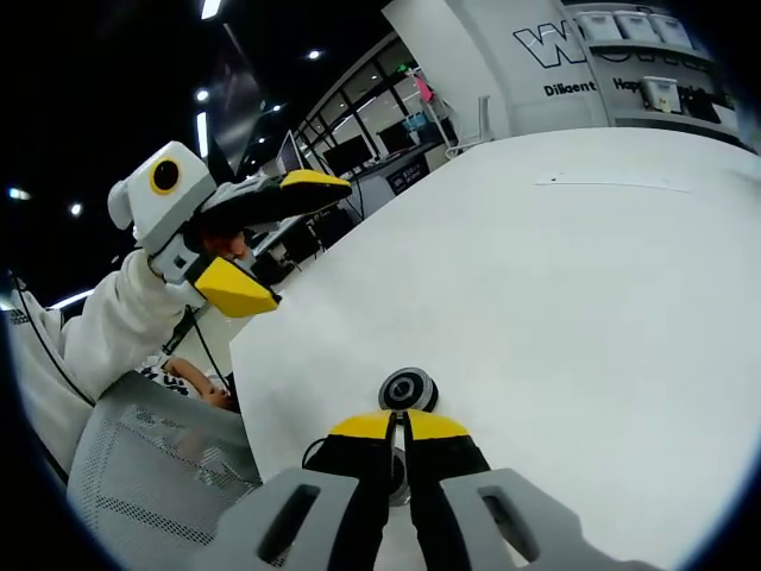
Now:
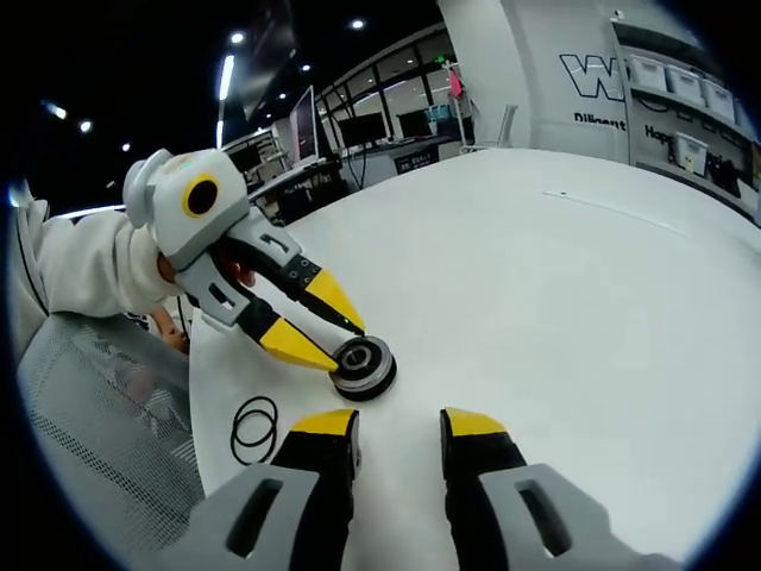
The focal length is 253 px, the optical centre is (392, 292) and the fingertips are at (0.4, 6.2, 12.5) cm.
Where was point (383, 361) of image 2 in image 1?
[425, 388]
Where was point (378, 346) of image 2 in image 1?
[419, 375]
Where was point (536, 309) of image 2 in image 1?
[550, 304]
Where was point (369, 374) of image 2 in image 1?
[414, 401]
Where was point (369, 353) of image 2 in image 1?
[412, 384]
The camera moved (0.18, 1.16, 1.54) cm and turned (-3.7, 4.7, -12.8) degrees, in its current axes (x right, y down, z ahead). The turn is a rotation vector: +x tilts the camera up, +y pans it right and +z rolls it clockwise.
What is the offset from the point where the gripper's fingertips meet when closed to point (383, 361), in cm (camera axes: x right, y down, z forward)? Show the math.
Match in image 1: (425, 388)
Lens distortion: small
With the camera's turn undone = (425, 388) rotated by (3.7, -4.7, 12.8) degrees = (384, 372)
Shift in y = 372 - 361 = 11 px
Pixels from centre = 372 - 292 = 80 px
Depth = (focal length × move down - pixels from centre × move ahead) / shift = (253 × 1.16 - 80 × 1.54) / 11 = (293.48 - 123.2) / 11 = 170.28 / 11 = 15.5 cm
Right of the camera = (x - centre x) × depth / focal length = (383 - 392) × 15.5 / 253 = -0.6 cm
Down from the camera = (y - centre y) × depth / focal length = (361 - 292) × 15.5 / 253 = 4.2 cm
From the fingertips = (right, down, depth) - fingertips = (-0.6, 4.2, 15.5) - (0.4, 6.2, 12.5) = (-1.0, -2.0, 3.0) cm
Is that point where the fingertips would close? no
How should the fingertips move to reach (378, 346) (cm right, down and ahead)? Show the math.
Match in image 1: (419, 375)
Lens distortion: too large to triangulate
Depth ≈ 15.6 cm
Right of the camera = (x - centre x) × depth / focal length = (378 - 392) × 15.6 / 253 = -0.9 cm
Down from the camera = (y - centre y) × depth / focal length = (346 - 292) × 15.6 / 253 = 3.3 cm
From the fingertips = (right, down, depth) - fingertips = (-0.9, 3.3, 15.6) - (0.4, 6.2, 12.5) = (-1.3, -2.9, 3.1) cm
Is that point where the fingertips would close? no
